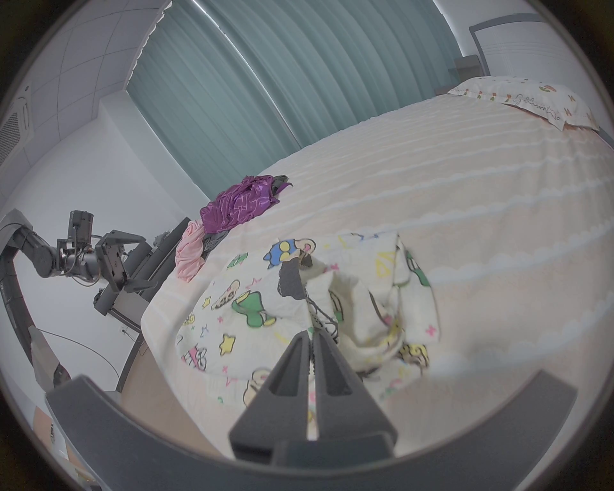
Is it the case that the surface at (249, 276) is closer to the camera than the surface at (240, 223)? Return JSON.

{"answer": true}

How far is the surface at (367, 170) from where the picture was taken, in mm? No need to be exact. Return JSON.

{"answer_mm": 328}

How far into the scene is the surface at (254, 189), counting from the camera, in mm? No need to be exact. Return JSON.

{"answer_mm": 529}

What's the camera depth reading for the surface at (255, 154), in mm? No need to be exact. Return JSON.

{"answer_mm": 1583}

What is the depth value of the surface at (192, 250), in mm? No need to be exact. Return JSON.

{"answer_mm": 483}

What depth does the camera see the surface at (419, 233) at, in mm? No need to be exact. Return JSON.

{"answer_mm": 161}

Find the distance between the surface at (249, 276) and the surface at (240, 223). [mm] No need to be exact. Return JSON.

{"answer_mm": 422}

